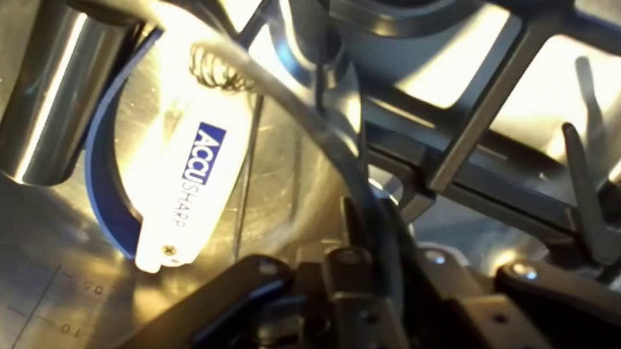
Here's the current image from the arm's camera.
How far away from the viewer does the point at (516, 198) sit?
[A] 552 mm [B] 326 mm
B
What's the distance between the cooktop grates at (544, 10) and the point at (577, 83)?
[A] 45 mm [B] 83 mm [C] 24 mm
B
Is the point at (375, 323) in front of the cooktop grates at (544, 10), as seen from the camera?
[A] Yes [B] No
A
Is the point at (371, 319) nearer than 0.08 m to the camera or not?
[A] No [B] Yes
A
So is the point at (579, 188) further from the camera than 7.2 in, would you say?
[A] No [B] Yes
B
